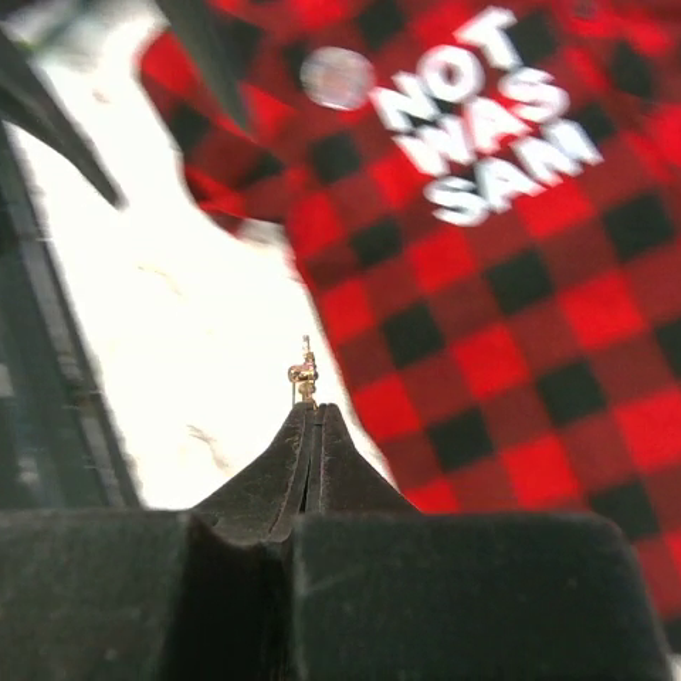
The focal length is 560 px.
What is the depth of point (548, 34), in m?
0.37
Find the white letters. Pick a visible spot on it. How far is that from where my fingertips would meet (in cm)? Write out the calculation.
Where the fingertips would meet: at (317, 417), depth: about 14.9 cm
White letters: at (412, 98), depth: about 40.1 cm
Ahead = object depth - fingertip depth = 40.1 - 14.9 = 25.2 cm
Right of the fingertips: about 5.8 cm
Down from the fingertips: about -19.7 cm
Straight-line distance = sqrt(ahead^2 + right^2 + down^2) = sqrt(25.2^2 + 5.8^2 + (-19.7)^2) = 32.5 cm
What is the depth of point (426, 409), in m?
0.37
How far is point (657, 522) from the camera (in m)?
0.33
